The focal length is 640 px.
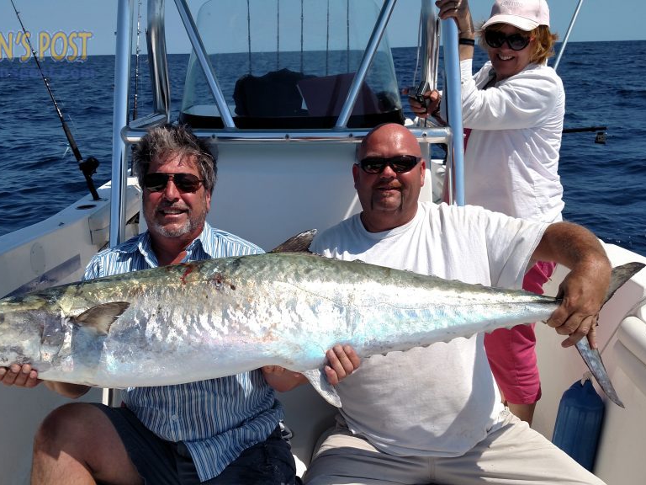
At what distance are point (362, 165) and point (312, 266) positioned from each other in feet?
1.86

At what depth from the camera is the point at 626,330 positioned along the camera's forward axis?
110 inches

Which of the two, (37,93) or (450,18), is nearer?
(450,18)

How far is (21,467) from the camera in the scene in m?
2.78

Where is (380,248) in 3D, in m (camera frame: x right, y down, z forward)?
(0.23, 0.03, 2.55)

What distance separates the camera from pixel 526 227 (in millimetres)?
2505

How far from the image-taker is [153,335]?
77.4 inches

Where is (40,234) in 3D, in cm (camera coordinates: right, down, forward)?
(-148, -4, 325)

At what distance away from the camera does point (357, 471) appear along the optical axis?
243cm

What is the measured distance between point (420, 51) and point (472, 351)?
1914mm

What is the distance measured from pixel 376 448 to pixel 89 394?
188 cm

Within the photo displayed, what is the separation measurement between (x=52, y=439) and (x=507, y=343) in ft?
6.85

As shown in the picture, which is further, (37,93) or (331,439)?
(37,93)

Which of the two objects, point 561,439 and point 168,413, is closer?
point 168,413

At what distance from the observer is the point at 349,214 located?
308 centimetres

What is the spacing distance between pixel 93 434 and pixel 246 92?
1.85 m

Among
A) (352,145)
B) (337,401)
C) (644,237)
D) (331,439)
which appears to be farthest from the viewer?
(644,237)

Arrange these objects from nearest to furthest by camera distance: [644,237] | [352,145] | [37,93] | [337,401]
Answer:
[337,401] → [352,145] → [644,237] → [37,93]

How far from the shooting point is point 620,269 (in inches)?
87.5

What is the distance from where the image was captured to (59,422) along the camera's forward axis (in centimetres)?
210

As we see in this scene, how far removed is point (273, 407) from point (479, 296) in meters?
0.88

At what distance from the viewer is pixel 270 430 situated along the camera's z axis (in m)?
2.34

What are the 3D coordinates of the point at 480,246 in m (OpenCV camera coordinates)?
(0.62, 0.01, 2.54)
